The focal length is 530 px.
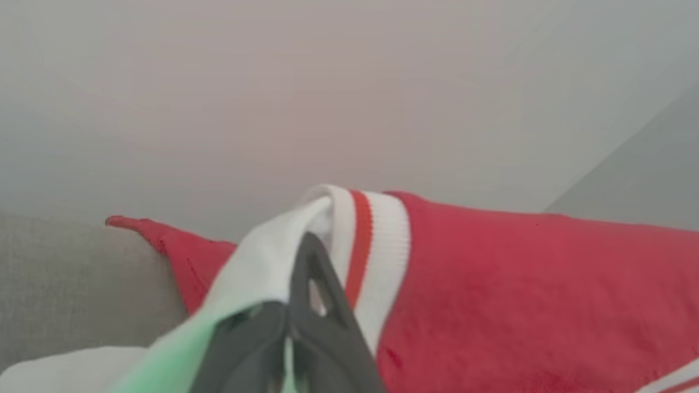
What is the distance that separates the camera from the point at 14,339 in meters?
0.24

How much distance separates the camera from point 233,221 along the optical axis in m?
0.55

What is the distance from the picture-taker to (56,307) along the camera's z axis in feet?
0.86

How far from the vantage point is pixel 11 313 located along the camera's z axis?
0.25 metres

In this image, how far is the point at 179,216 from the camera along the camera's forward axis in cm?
52.4

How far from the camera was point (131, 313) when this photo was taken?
11.14 inches
